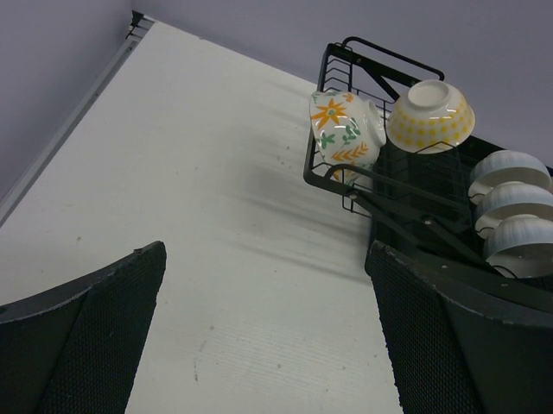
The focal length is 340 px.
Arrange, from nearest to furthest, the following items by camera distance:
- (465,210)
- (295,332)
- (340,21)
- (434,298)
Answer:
(434,298) → (465,210) → (295,332) → (340,21)

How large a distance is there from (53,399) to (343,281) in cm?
43.7

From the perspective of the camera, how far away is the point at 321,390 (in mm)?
403

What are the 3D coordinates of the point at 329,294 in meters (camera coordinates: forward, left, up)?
(0.468, -0.066, -0.118)

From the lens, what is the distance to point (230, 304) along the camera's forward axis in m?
0.419

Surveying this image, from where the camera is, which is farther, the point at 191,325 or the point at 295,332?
the point at 295,332

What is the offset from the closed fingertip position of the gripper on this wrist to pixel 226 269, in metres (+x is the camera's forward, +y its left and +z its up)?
(0.292, 0.064, -0.054)

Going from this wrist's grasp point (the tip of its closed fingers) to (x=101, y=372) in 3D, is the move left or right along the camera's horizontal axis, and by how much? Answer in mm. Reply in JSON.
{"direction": "left", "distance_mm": 44}

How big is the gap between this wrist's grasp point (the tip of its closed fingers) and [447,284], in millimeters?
76

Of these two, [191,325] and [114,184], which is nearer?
[191,325]

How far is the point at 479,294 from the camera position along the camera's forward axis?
0.091 meters

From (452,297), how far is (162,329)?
0.364m

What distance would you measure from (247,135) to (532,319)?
53.2 centimetres

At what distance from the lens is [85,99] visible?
51.0 cm

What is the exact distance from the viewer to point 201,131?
540 mm

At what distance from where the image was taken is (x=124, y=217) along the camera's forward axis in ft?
1.412

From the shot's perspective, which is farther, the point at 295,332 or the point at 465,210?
the point at 295,332

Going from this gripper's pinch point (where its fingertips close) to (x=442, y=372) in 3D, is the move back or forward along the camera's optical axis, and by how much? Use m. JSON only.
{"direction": "back", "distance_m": 0.063}

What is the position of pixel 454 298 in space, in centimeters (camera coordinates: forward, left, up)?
(8.5, -4.4, -2.3)

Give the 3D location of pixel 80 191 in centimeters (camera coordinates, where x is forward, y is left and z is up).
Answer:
(43.0, 25.9, 2.4)

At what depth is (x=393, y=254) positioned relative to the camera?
12.7 cm

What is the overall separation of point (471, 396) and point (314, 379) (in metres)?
0.370

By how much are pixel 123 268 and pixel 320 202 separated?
0.449m

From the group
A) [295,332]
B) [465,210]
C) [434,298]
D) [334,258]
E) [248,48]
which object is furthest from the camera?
[248,48]

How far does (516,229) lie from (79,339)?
1.741 feet

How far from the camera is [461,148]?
614 millimetres

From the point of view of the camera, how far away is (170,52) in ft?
2.000
